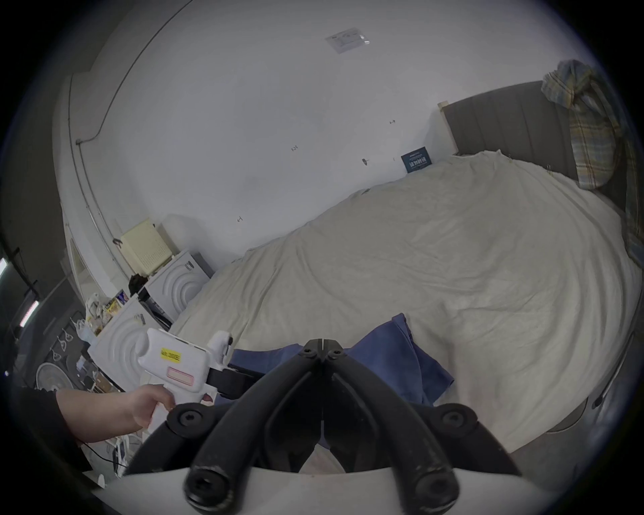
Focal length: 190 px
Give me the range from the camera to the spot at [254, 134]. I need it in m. Around 1.015 m.
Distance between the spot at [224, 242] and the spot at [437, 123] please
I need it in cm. Around 180.1 cm.
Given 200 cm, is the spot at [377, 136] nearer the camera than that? Yes.
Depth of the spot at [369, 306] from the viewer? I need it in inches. Around 14.1 in.
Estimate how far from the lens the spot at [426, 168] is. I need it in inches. Around 34.9 in.
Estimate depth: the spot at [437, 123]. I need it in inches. Around 32.9 in.
